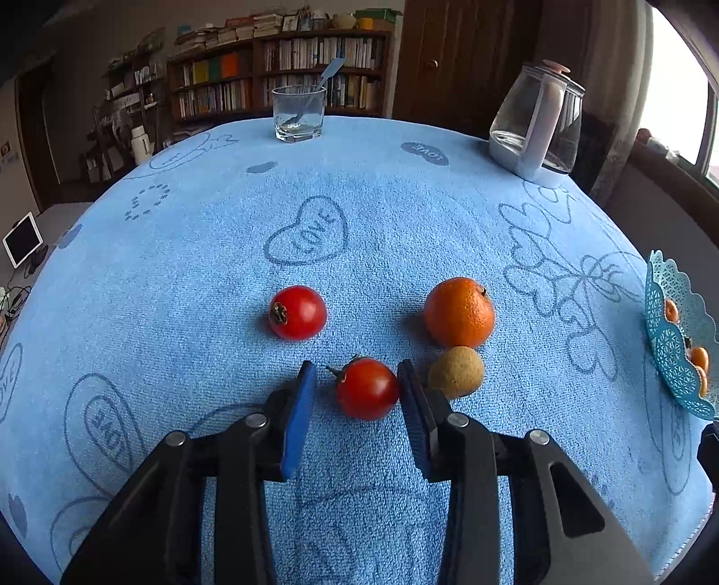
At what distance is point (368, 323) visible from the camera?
15.1 cm

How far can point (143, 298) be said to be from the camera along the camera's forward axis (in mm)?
142

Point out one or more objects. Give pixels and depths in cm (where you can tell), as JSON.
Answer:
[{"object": "small brown-green fruit", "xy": [456, 372], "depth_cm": 11.4}, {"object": "basket", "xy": [665, 342]}, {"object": "glass kettle", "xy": [537, 131]}]

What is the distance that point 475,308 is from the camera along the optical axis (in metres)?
0.126

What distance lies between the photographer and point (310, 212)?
8.27 inches

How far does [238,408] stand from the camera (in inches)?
4.41

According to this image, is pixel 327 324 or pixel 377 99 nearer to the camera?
pixel 327 324

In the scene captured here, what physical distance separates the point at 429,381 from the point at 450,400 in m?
0.018

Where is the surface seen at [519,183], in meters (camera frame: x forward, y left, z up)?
(0.305, -0.220, 0.153)

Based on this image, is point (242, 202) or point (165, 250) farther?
point (242, 202)

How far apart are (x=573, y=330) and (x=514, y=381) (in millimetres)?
78

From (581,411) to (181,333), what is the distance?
242mm

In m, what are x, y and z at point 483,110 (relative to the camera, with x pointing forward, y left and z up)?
(1.329, -0.811, 1.186)

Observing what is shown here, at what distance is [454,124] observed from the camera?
4.788 ft

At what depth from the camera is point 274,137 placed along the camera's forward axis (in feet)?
1.090

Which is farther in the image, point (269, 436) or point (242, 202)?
point (242, 202)

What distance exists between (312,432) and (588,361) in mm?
186

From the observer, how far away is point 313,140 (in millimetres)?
326
